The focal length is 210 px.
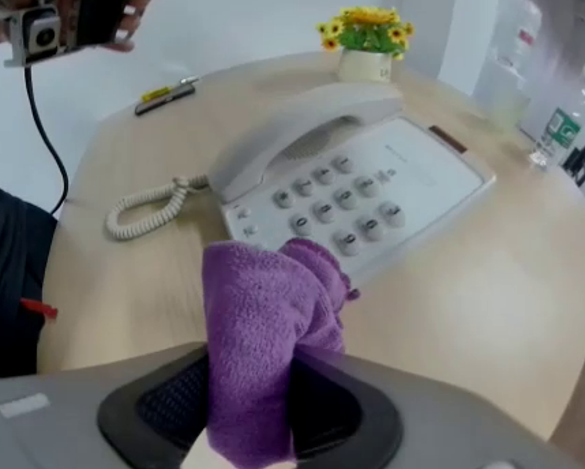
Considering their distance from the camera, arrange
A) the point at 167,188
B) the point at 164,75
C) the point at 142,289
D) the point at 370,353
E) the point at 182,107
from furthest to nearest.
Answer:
the point at 164,75 → the point at 182,107 → the point at 167,188 → the point at 142,289 → the point at 370,353

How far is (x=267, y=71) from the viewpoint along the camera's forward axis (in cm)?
50.2

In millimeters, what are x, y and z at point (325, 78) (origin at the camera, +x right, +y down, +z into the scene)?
(92, -378, 444)

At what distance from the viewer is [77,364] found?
4.04 inches

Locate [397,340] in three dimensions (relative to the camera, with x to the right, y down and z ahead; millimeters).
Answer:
(78, 74, 134)

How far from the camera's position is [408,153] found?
159mm

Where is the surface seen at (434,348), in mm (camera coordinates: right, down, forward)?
(108, 81, 129)

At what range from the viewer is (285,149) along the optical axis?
185 millimetres

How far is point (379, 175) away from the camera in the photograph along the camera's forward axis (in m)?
0.154

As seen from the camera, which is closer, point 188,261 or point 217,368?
point 217,368

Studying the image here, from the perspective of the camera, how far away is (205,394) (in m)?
0.072

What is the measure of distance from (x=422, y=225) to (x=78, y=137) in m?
0.894

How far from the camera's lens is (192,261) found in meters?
0.168

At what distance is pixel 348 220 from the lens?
143 millimetres

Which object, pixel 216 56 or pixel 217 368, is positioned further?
pixel 216 56

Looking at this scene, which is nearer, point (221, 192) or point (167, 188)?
point (221, 192)

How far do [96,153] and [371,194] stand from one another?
1.750 feet

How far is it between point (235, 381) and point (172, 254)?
143 millimetres

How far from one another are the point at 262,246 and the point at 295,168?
76 millimetres

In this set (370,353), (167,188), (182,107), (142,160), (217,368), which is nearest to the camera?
(217,368)

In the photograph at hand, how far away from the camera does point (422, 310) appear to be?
146 millimetres

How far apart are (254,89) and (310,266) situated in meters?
0.476

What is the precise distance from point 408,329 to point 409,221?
0.078 metres
